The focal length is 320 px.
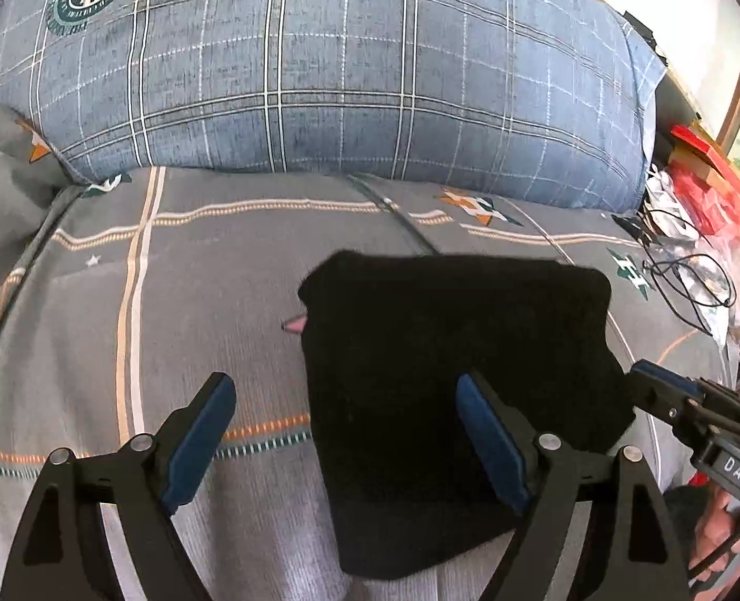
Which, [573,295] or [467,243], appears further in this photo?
[467,243]

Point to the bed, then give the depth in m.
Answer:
(236, 323), 0.188 m

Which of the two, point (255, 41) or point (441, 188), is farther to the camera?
point (441, 188)

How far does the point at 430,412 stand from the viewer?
0.13m

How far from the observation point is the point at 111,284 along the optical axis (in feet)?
0.60

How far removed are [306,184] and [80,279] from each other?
0.24 m

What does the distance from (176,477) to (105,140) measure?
0.38 m

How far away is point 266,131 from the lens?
1.024 ft

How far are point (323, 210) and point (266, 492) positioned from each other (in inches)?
9.37

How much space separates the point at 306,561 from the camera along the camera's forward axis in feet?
0.37

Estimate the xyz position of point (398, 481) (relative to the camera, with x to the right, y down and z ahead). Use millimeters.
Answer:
(13, 73, 116)

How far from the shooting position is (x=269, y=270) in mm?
224

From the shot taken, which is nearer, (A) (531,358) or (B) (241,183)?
(A) (531,358)

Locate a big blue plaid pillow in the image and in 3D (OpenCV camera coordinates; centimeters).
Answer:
[341,65], at (-2.7, -25.8, 28.8)

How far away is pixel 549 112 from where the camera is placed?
0.38 m

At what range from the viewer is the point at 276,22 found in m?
0.24

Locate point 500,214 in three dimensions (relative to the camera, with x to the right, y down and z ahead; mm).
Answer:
(164, -105, 371)

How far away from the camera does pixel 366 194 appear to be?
1.061 feet

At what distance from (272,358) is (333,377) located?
0.202 feet
